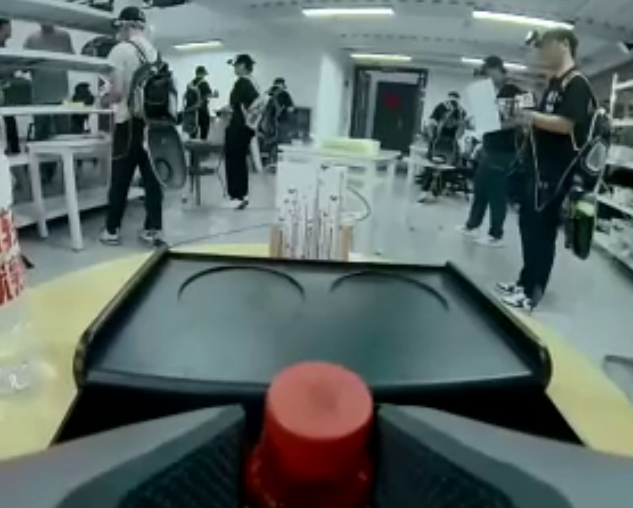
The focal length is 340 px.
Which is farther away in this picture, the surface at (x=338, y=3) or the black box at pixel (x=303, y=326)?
The surface at (x=338, y=3)
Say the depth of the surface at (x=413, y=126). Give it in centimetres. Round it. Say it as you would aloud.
Four hundred seventy-eight centimetres
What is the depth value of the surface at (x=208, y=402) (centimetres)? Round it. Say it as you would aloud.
Fourteen centimetres
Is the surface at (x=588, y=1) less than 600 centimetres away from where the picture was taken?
Yes
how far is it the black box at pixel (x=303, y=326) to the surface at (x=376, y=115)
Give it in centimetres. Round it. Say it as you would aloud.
Five hundred eighteen centimetres
